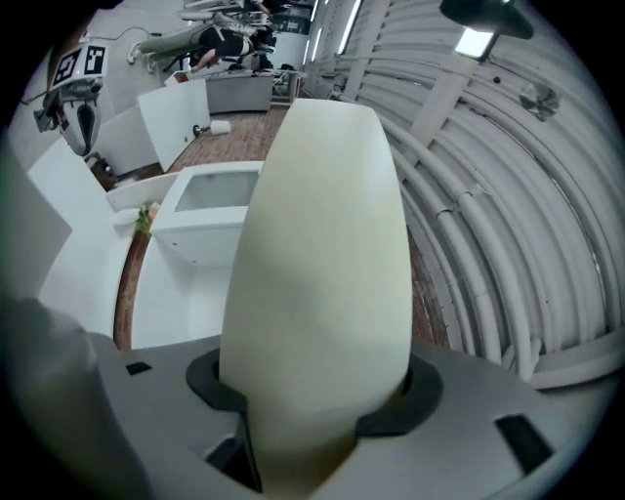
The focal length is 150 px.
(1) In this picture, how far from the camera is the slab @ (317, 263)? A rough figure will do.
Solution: 61mm
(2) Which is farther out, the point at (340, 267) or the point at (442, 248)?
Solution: the point at (442, 248)
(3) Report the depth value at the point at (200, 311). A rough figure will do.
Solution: 430mm
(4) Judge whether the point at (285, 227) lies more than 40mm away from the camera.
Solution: yes
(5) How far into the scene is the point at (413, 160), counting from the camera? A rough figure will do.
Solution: 936mm
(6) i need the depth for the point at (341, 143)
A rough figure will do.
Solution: 80mm
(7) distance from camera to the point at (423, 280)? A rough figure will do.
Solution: 803mm
